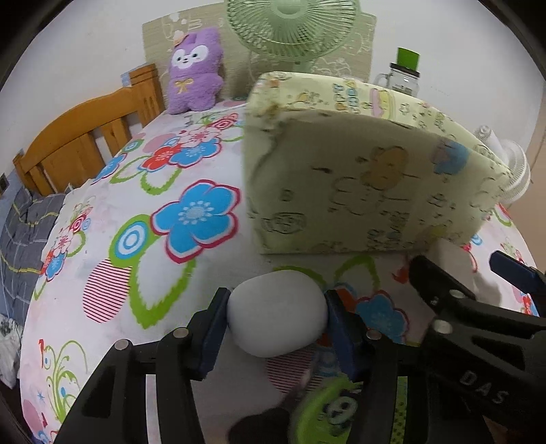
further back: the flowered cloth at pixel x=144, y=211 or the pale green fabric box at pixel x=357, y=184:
the flowered cloth
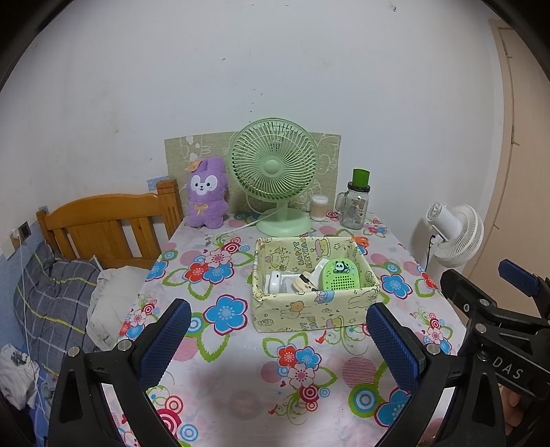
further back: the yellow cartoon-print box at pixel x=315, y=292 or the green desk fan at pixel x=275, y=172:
the green desk fan
